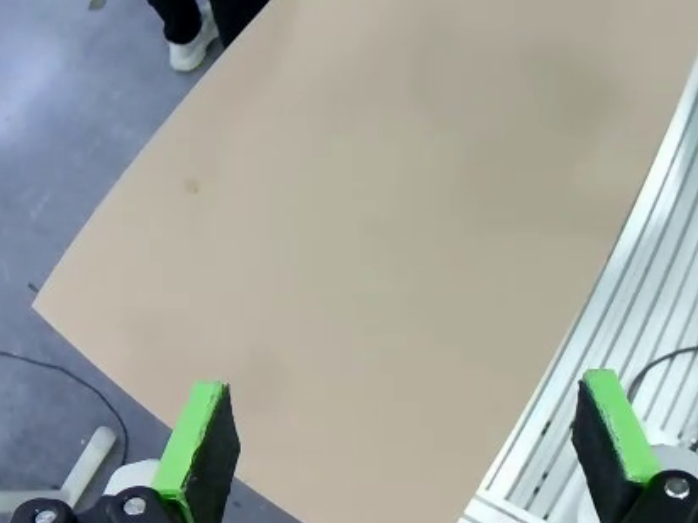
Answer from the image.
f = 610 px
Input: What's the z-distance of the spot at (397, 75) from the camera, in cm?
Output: about 80.8 centimeters
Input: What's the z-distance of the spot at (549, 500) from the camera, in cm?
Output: about 74.9 centimeters
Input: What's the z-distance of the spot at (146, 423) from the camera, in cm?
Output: about 160.5 centimeters
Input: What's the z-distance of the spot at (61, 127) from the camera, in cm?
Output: about 193.6 centimeters
